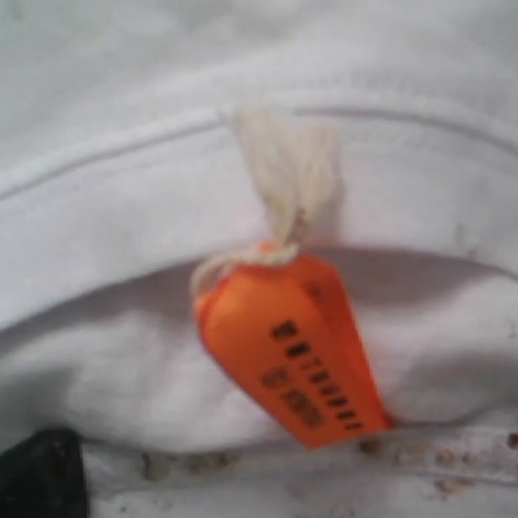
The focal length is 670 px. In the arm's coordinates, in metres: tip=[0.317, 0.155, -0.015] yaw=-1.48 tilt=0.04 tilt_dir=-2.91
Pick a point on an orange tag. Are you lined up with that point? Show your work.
Orange tag: pixel (285, 370)
Spot straight below the gripper: (354, 472)
Gap right in the picture ≈ -0.010 m
Gap up in the picture ≈ 0.031 m
Picture right, in the arm's axes = (cos(yaw), sin(yaw)) = (cos(-1.48), sin(-1.48)) = (0.091, -0.996)
Picture up, in the arm's axes = (-sin(yaw), cos(yaw)) = (0.996, 0.091)
Move = gap right * picture right + gap up * picture up = -0.010 * (0.091, -0.996) + 0.031 * (0.996, 0.091) = (0.030, 0.013) m
New position = tip + move = (0.317, 0.155) + (0.030, 0.013) = (0.347, 0.168) m
Distance to move = sqrt(0.030^2 + 0.013^2) = 0.033 m
Lined up (within 0.02 m)? 0.033 >= 0.02, so no
